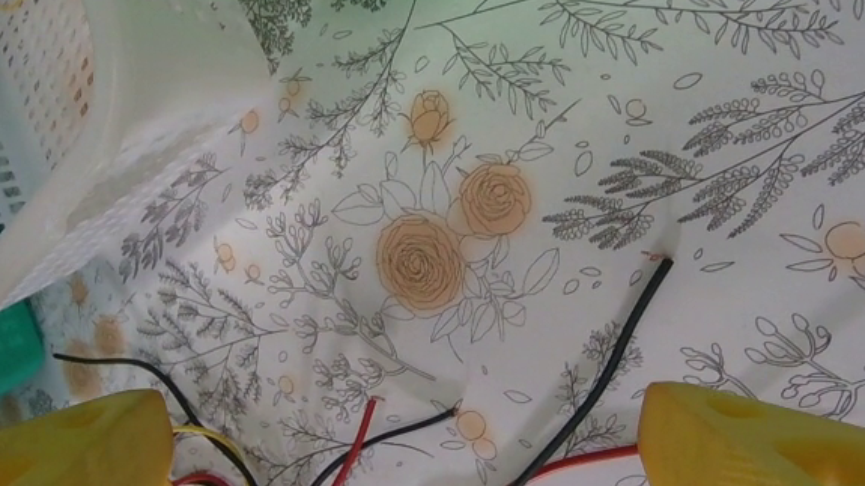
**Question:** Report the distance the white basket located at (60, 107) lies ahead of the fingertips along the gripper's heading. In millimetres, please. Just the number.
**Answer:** 257

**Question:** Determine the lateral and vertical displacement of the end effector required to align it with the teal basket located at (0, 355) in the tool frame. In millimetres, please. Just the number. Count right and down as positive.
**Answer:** (-241, 168)

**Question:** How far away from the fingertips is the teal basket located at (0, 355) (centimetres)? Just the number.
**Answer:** 36.1

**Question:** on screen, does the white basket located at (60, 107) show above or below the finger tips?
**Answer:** above

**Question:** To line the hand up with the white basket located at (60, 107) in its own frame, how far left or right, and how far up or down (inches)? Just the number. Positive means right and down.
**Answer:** (-7.6, 1.1)

